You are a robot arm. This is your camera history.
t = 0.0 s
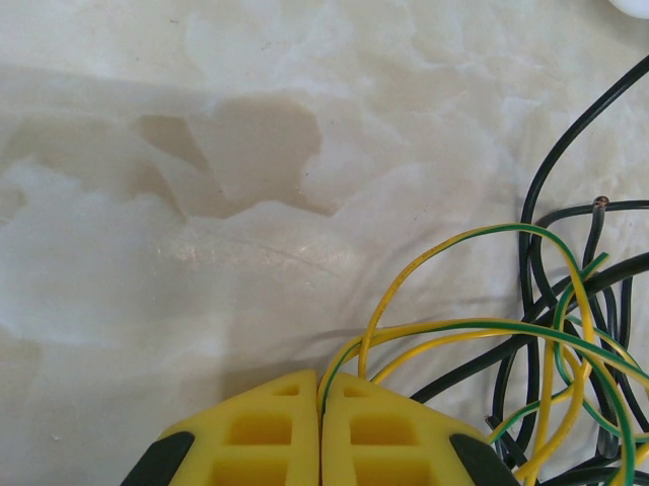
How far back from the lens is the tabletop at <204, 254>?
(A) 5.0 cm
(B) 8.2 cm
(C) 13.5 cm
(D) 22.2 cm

B

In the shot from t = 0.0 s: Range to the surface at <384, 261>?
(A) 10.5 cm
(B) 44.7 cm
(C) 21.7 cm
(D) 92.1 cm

A

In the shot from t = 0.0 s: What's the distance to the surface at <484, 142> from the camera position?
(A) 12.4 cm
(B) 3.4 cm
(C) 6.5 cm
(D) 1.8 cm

A

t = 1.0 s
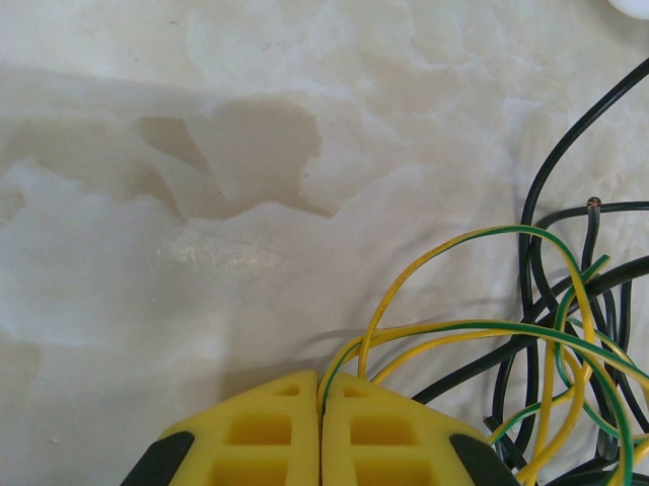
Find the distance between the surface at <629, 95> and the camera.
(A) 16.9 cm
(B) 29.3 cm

A

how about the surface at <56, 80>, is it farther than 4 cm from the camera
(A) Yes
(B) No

A

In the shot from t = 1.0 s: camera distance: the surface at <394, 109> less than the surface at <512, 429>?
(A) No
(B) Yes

B

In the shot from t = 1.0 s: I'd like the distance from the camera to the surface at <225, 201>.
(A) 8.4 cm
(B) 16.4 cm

A

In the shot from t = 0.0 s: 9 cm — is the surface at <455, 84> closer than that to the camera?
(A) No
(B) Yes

A

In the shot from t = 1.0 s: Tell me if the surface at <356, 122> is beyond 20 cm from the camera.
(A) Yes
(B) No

B

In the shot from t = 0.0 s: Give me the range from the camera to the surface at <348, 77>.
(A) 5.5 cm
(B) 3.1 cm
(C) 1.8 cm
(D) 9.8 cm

D

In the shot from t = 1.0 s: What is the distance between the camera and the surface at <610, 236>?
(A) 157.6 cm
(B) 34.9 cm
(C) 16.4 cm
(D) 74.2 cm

C

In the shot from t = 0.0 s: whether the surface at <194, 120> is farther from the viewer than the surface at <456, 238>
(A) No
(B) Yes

A

